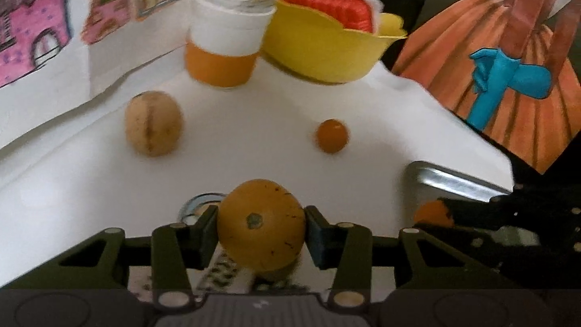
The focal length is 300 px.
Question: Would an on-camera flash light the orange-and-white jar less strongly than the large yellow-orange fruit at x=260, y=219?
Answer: Yes

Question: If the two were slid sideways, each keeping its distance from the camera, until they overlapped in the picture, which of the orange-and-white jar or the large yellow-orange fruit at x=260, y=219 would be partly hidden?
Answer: The orange-and-white jar

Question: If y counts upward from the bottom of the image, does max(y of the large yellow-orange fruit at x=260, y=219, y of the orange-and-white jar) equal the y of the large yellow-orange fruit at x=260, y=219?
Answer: No

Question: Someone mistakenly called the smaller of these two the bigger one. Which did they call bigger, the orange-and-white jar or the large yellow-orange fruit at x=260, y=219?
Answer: The large yellow-orange fruit

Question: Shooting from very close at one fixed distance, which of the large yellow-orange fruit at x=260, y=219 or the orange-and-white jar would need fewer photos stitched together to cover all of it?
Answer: The large yellow-orange fruit

